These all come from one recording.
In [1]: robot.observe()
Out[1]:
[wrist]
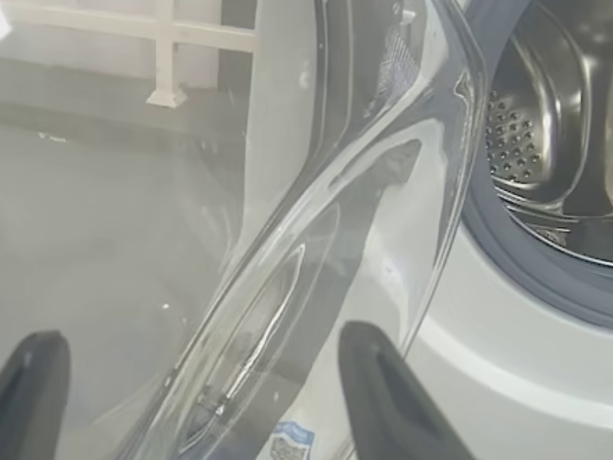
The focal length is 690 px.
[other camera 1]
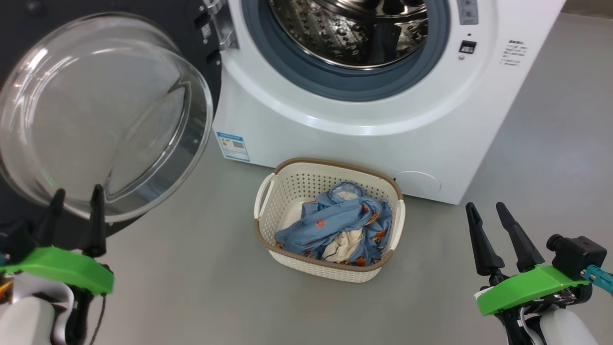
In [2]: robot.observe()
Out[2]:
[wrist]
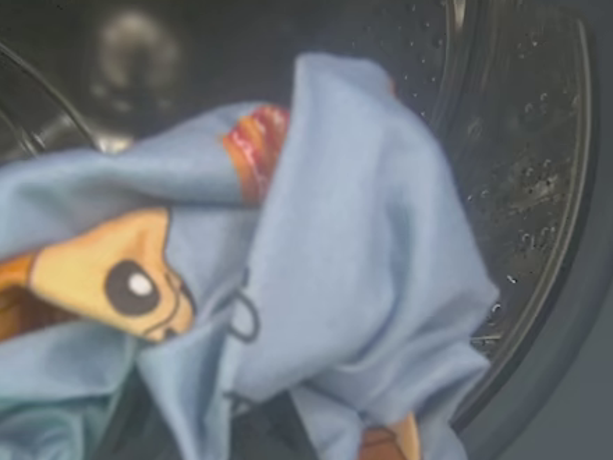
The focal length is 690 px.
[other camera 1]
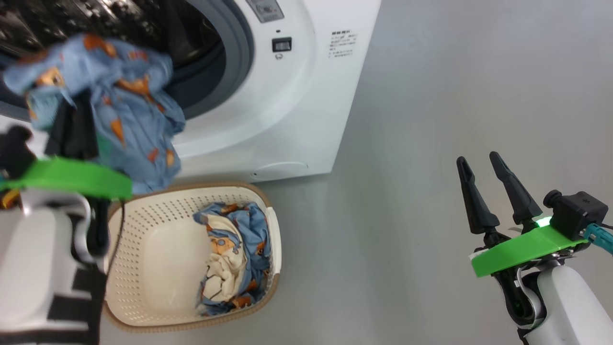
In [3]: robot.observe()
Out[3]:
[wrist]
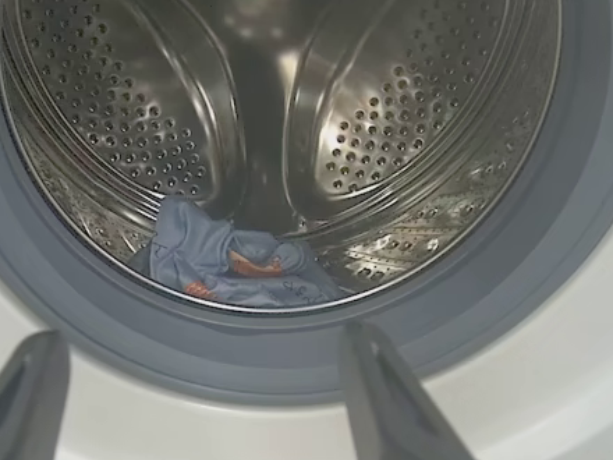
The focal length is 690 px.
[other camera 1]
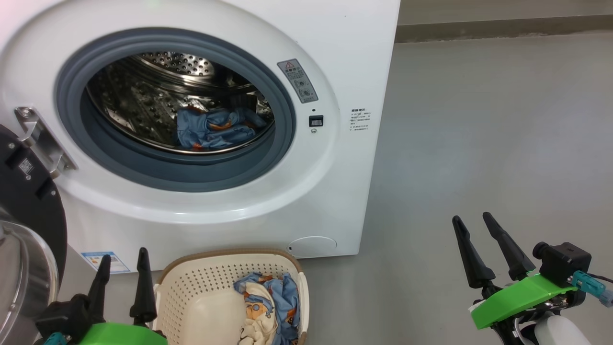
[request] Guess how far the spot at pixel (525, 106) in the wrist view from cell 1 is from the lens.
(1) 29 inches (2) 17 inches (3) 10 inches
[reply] (1) 29 inches
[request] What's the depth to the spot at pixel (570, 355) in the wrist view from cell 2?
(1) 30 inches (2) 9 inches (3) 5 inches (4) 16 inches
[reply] (2) 9 inches
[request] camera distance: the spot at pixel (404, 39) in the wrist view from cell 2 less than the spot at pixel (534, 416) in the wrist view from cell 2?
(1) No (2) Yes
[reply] (1) No
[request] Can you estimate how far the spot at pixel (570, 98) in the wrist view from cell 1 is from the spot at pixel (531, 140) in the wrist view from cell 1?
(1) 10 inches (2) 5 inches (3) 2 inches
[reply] (3) 2 inches
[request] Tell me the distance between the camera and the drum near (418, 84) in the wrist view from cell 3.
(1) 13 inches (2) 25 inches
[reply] (2) 25 inches
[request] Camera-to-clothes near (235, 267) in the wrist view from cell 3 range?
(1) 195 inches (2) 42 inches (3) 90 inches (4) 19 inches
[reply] (4) 19 inches
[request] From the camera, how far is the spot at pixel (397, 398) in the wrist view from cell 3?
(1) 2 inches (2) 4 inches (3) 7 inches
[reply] (2) 4 inches
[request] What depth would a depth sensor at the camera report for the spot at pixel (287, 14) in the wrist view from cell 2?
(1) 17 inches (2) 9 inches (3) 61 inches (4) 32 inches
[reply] (1) 17 inches
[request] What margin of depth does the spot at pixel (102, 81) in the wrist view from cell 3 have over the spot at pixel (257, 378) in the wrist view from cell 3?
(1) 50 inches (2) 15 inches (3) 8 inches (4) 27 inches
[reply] (3) 8 inches
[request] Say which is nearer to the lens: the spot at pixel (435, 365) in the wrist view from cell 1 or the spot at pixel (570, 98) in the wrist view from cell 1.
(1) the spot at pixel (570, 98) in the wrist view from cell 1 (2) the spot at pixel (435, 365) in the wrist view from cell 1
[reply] (2) the spot at pixel (435, 365) in the wrist view from cell 1
